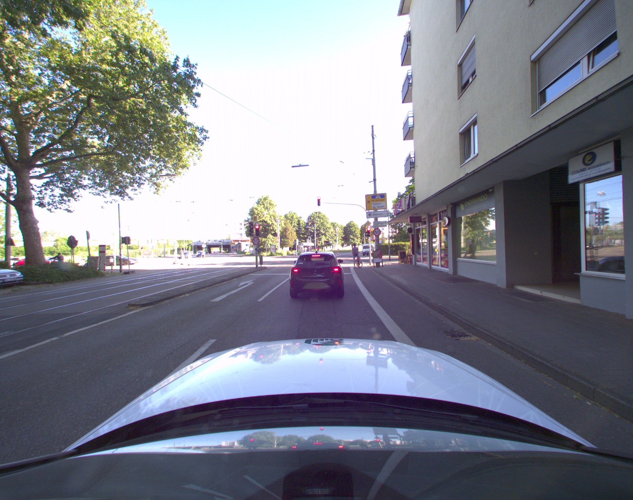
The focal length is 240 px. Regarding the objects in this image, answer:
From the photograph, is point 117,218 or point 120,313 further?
point 117,218

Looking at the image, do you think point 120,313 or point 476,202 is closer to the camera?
point 120,313

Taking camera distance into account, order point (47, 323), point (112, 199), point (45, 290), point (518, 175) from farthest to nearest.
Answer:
1. point (112, 199)
2. point (45, 290)
3. point (518, 175)
4. point (47, 323)

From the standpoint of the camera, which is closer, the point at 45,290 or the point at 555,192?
the point at 555,192

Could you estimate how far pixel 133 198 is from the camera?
849 inches

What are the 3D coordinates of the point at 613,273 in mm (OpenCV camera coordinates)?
(5412, 448, 4385)

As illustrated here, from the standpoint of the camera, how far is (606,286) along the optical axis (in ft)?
14.5

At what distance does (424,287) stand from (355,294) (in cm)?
237

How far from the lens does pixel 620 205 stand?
406 cm

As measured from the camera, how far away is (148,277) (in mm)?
14476

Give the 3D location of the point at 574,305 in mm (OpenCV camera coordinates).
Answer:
(5158, 1151, 4825)

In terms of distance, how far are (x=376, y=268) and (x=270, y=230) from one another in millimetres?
48156

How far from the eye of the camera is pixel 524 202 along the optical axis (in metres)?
6.96

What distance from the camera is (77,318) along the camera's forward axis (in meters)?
5.33

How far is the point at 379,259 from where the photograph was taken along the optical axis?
94.1 feet

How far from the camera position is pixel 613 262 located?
4.35m

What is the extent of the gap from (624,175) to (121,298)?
40.6 ft

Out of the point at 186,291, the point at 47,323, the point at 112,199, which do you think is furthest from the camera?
the point at 112,199

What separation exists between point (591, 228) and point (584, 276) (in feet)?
3.23

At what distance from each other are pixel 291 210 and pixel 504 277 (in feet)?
241

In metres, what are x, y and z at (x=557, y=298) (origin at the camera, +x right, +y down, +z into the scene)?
(5.53, 1.15, 5.53)

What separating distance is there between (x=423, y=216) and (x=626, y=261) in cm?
1110

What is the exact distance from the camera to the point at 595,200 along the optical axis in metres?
4.64
